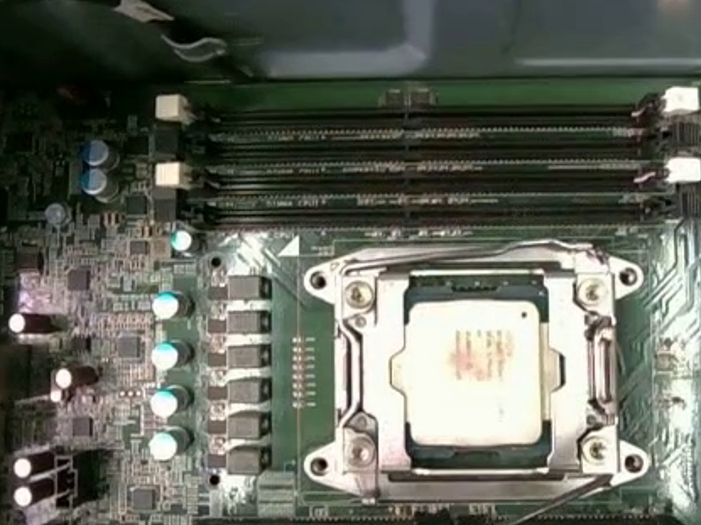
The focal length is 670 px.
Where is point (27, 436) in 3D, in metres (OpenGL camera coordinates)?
(-0.098, -0.053, -0.211)

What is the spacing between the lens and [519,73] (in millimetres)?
206

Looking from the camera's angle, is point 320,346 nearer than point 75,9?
No

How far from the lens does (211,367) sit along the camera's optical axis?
0.677 ft

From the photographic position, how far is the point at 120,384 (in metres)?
0.210

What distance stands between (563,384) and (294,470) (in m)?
0.084

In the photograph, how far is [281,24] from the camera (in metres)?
0.189

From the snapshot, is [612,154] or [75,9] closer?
[75,9]

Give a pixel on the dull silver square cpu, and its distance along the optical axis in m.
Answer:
(467, 368), 0.191 m

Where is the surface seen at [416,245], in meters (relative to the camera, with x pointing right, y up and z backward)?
(0.020, 0.005, -0.204)

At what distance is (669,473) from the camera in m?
0.189

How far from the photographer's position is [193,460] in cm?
20.5

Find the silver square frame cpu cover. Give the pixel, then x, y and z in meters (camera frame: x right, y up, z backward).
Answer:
[608, 370], at (0.076, -0.032, -0.189)

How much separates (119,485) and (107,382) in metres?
0.031

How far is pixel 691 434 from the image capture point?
7.47 inches

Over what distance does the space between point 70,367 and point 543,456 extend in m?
0.141

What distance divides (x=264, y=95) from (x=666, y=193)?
0.126 metres

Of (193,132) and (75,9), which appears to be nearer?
(75,9)

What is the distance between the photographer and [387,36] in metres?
0.193
